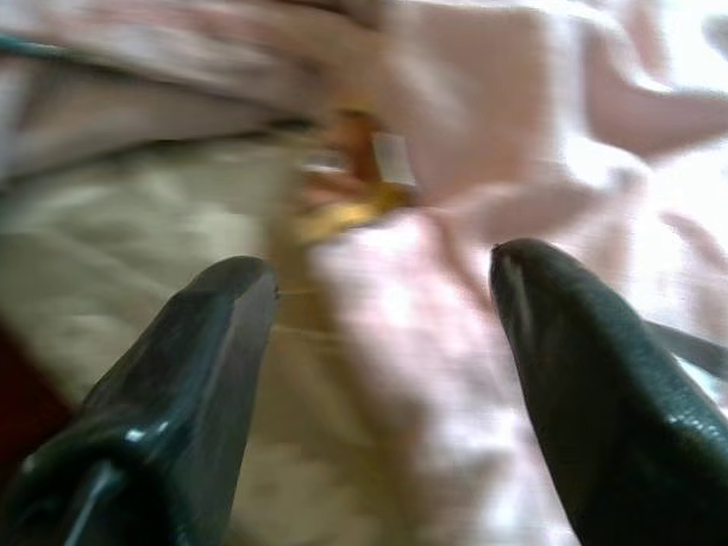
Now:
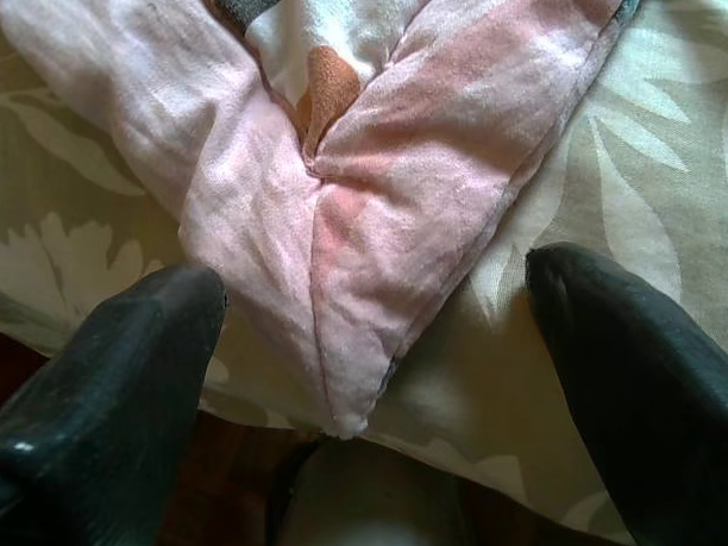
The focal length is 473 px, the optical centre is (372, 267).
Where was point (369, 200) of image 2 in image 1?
out of view
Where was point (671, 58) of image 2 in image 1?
out of view
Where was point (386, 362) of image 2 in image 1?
out of view
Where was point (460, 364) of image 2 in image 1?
out of view
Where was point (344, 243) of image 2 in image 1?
out of view
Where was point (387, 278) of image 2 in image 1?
out of view
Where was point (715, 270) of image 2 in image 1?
out of view
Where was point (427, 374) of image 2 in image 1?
out of view
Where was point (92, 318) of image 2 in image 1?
on the gripper
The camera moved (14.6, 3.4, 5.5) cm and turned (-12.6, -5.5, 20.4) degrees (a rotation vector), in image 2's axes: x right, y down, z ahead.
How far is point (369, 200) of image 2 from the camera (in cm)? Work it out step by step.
Same point in image 1: out of view, so can't triangulate
Depth: about 10.4 cm
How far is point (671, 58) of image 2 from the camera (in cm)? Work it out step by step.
Same point in image 1: out of view, so can't triangulate
Depth: about 11.3 cm
